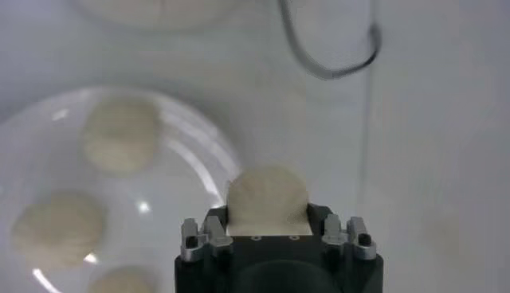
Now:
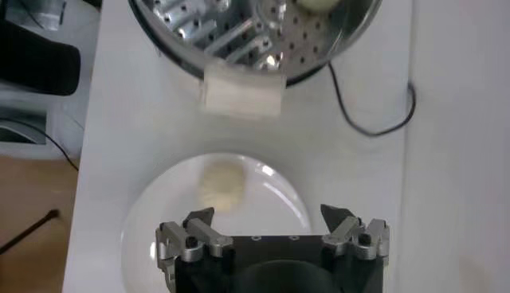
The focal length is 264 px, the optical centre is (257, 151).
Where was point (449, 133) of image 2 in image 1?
[414, 80]
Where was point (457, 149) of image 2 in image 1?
[422, 99]
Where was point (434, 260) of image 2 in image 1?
[396, 227]
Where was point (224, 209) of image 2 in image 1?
[127, 165]
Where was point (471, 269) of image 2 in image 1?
[433, 234]
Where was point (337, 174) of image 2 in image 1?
[285, 123]
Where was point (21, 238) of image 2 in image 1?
out of view
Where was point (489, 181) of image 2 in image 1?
[454, 137]
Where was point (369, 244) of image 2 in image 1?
on the gripper
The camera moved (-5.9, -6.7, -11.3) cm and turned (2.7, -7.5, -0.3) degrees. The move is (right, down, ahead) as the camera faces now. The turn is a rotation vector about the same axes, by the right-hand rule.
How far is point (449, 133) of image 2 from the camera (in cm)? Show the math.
In image 1: (414, 80)
Lens distortion: small
Corrected for the turn = (414, 80) rotated by (-2.7, 7.5, 0.3) degrees = (463, 88)
Parallax in y = 88 − 133 = -45 px
Pixels from centre = 88 − 151 = -63 px
Depth = (focal length × move down − pixels from centre × move ahead) ÷ parallax = (264 × (-6.7) − (-63) × (-11.3)) ÷ (-45) = (-1768.8 − 711.9) ÷ (-45) = -2480.7 ÷ (-45) = 55.1 cm
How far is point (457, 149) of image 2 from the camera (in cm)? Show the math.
In image 1: (422, 99)
Lens distortion: small
Corrected for the turn = (422, 99) rotated by (-2.7, 7.5, 0.3) degrees = (473, 108)
Parallax in y = 108 − 149 = -41 px
Pixels from centre = 108 − 151 = -43 px
Depth = (focal length × move down − pixels from centre × move ahead) ÷ parallax = (264 × (-6.7) − (-43) × (-11.3)) ÷ (-41) = (-1768.8 − 485.9) ÷ (-41) = -2254.7 ÷ (-41) = 55.0 cm
